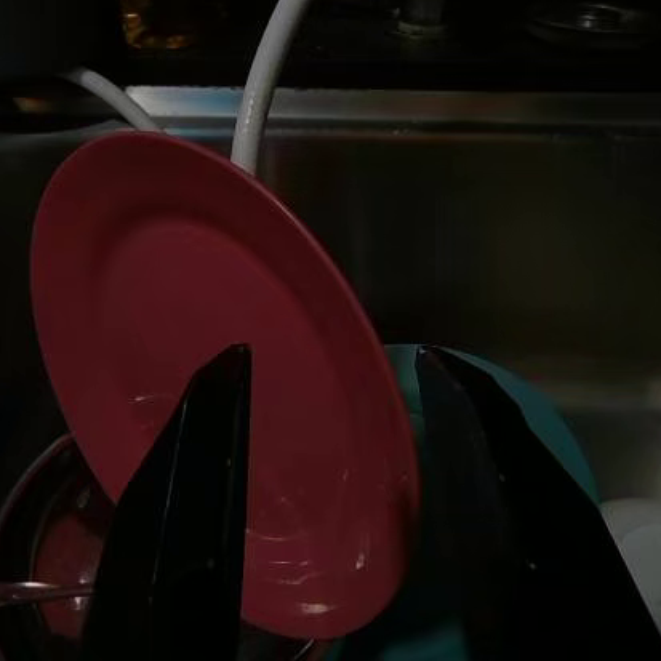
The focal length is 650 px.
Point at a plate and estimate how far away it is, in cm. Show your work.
Pixel: (188, 311)
Opposite edges: (92, 142), (357, 628)
Apparent size = √((357 − 92)² + (628 − 142)²) = 554 px
True size ≈ 19.5 cm
Depth = focal length × true size ÷ apparent size = 650 × 19.5 ÷ 554 = 22.9 cm
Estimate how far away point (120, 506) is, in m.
0.08
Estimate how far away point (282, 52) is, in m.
0.25
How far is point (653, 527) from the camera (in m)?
0.33
